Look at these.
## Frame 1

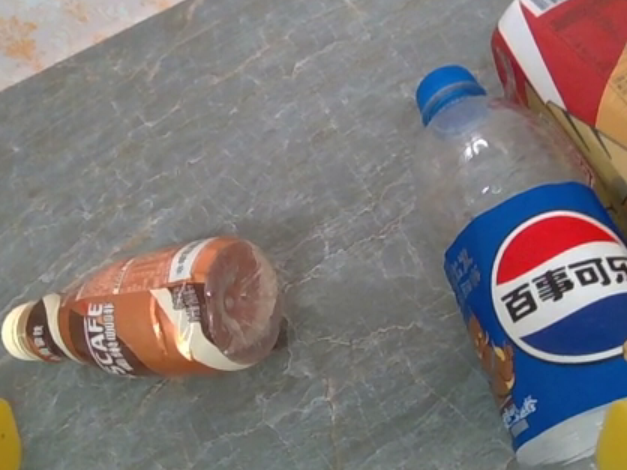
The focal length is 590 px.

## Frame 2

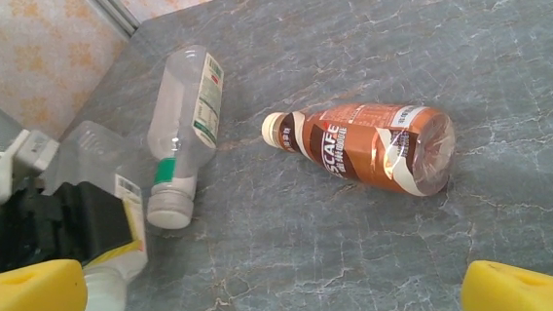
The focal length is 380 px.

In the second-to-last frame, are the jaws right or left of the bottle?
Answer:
left
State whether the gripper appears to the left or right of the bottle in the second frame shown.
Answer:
right
